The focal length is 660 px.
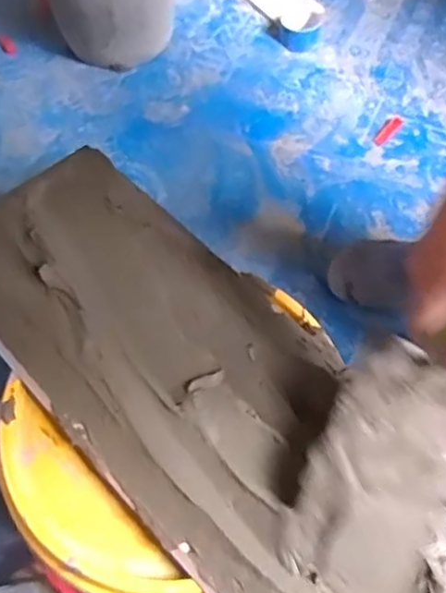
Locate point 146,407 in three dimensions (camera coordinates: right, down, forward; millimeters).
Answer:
(-64, 94, 554)

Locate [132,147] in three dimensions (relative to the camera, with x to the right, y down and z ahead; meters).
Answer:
(-0.163, -0.271, 1.193)

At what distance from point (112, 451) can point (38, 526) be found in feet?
0.283

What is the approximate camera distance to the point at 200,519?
511 millimetres

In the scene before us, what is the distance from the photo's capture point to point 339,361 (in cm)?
58.7

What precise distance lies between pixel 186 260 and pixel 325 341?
0.152 m

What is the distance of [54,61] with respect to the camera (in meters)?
1.316

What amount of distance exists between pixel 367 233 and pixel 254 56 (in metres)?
0.474

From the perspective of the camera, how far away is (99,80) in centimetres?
128.7

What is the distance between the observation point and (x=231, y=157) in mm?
1187

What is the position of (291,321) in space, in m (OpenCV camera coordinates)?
(0.064, 0.023, 0.607)

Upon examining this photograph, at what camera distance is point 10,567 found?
830 mm

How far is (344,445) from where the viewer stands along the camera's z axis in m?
0.483

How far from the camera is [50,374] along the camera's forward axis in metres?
0.579

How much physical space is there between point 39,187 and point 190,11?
2.876ft

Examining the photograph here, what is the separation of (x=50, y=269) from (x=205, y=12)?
3.233ft

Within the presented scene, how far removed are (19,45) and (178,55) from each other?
1.064 ft

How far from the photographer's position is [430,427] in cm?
48.0
